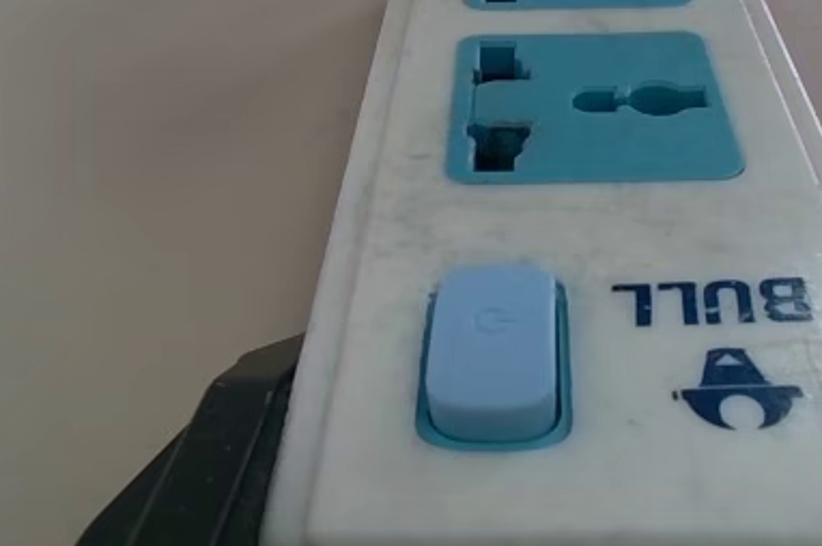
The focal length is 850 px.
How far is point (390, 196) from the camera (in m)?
0.093
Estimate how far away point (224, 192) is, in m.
0.147
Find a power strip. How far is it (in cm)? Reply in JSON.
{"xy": [622, 450], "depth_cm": 6.8}
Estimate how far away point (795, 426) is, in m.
0.069
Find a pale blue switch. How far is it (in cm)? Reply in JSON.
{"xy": [493, 319], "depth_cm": 7.4}
